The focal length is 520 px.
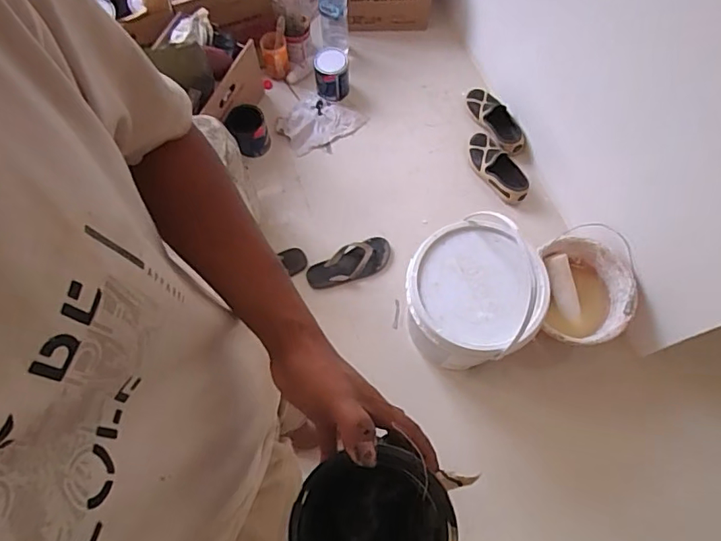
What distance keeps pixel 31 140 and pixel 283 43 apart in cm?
154.2

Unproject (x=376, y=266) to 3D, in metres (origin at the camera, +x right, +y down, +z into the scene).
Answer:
(0.048, -0.012, 1.489)

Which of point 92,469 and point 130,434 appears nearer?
point 92,469

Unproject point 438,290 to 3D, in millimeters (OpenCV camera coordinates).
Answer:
(171, 44, 1134)

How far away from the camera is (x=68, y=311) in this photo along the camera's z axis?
235mm

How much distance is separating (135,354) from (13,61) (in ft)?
0.497

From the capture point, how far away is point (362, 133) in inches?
65.66

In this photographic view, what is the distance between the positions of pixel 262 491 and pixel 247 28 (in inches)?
59.54

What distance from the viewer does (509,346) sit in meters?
1.075

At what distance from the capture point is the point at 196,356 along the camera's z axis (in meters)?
0.368

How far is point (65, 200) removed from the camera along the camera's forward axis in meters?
0.236

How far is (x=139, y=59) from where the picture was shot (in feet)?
1.101

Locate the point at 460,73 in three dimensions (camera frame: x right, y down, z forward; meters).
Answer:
(0.322, -0.631, 1.658)

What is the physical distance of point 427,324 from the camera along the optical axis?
1.103 metres

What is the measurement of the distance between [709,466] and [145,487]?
4.452 ft

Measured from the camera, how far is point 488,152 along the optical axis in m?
1.579

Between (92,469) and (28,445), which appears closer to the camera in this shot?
(28,445)

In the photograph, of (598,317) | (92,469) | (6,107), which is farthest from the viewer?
(598,317)

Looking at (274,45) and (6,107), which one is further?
(274,45)

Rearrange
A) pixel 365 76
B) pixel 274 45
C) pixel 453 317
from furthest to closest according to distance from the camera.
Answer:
pixel 365 76, pixel 274 45, pixel 453 317

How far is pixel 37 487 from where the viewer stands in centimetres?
24.0

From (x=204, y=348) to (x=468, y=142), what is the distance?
1.392 m

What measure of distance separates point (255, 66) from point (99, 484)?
1.549 metres
